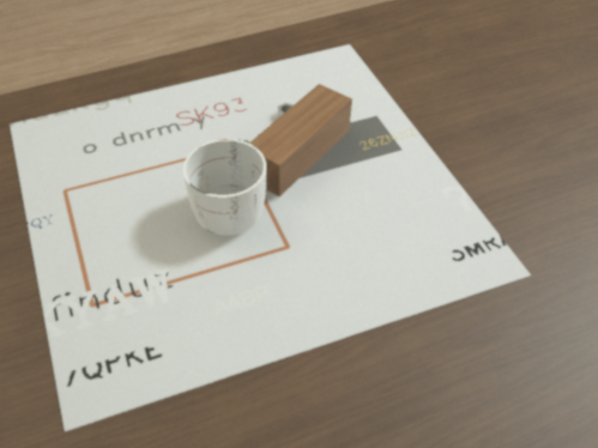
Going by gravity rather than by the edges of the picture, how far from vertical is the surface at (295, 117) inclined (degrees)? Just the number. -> 90
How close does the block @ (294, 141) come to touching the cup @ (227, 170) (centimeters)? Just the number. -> 0.6
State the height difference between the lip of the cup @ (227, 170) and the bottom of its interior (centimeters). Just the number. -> 4.4
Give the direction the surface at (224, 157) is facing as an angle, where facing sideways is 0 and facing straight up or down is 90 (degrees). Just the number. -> 3
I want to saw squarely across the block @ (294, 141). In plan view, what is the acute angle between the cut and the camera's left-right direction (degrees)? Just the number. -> 35
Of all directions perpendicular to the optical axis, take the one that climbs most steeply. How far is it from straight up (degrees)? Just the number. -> 49
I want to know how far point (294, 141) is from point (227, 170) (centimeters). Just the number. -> 5.9
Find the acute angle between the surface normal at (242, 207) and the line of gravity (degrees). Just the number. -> 88
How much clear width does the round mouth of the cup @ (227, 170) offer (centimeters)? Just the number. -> 5.8
